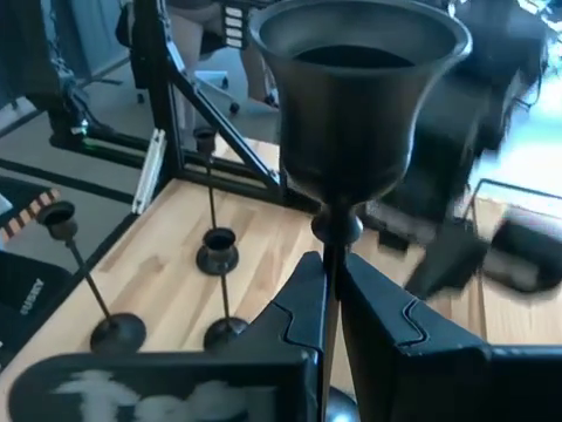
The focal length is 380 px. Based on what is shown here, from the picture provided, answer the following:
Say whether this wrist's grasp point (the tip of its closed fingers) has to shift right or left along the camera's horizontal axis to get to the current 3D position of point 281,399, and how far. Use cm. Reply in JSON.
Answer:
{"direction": "left", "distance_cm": 1.7}

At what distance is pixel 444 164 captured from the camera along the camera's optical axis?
21.5 centimetres

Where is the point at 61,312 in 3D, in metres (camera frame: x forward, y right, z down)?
(0.534, -0.299, 0.138)

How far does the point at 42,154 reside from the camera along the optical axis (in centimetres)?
214.7

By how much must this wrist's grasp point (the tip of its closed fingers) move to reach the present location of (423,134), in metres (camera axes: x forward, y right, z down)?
(0.102, 0.064, -0.061)

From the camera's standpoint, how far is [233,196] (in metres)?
0.730

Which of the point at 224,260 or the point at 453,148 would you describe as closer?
the point at 453,148

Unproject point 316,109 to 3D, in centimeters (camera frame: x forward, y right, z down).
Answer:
(7.7, 0.7, -2.1)

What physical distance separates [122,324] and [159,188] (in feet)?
0.971

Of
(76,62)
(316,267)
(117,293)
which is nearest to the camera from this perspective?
(316,267)

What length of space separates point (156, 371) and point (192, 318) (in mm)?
533

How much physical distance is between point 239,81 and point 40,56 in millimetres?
2255

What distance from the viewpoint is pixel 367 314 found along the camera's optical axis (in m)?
0.075

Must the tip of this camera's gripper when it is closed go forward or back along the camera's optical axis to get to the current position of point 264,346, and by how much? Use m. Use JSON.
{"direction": "back", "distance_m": 0.049}

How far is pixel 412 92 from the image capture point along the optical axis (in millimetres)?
74

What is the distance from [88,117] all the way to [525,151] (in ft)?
8.589

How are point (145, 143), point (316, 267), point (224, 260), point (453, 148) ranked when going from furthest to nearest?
point (145, 143) > point (224, 260) > point (453, 148) > point (316, 267)

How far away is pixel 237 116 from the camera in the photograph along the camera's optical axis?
2.448m

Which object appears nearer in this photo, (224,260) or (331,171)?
(331,171)

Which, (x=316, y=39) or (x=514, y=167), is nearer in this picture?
(x=316, y=39)

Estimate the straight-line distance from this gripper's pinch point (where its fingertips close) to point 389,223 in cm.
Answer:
14.7

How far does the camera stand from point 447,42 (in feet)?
0.266

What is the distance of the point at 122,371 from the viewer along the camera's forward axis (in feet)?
0.112

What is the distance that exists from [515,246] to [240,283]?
43.9 cm

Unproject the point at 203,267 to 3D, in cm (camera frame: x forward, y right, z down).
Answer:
(59.9, -12.0, 8.8)

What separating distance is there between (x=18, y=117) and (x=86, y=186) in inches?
35.17

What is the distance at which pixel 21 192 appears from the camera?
74.67 inches
